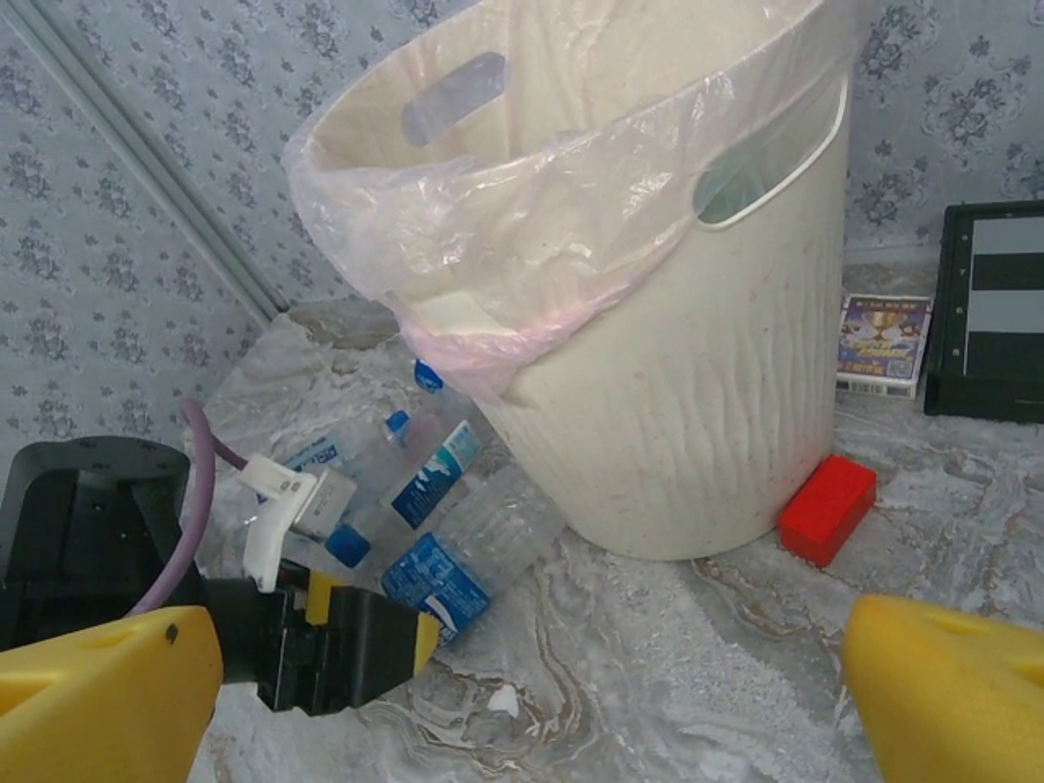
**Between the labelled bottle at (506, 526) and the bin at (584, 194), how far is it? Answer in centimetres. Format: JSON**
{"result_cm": 32.5}

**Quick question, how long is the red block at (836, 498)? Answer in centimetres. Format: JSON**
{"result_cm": 6.5}

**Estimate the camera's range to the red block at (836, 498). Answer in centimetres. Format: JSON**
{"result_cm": 37.6}

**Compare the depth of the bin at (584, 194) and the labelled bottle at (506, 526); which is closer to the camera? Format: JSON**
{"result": "bin"}

